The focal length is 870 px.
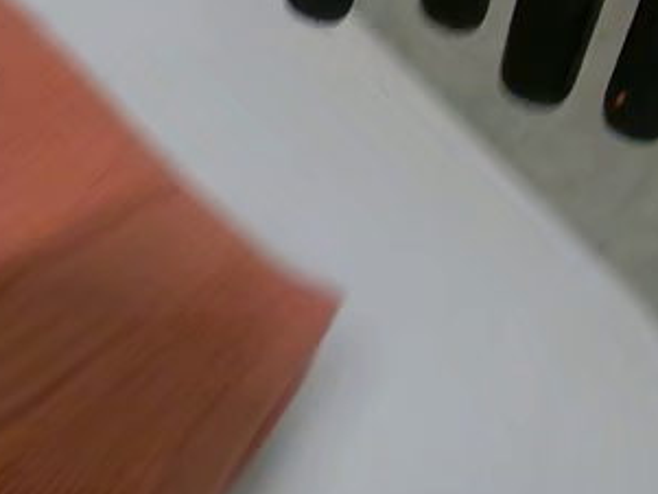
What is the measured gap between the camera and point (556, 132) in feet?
2.089

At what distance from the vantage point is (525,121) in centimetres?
64.2

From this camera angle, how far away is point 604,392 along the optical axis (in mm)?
475

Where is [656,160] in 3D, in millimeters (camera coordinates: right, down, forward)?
(235, -62, 623)

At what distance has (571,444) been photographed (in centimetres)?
39.9

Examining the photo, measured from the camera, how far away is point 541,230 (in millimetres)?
612

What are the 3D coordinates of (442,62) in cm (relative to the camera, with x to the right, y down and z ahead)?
(8.4, -13.6, 64.3)

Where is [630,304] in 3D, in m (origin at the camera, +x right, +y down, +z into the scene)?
(0.220, 0.042, 0.631)

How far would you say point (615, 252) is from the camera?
65.5cm

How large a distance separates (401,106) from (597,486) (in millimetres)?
296

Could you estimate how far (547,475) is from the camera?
36.2 centimetres

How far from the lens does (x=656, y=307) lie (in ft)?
2.164

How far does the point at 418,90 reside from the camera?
2.074ft
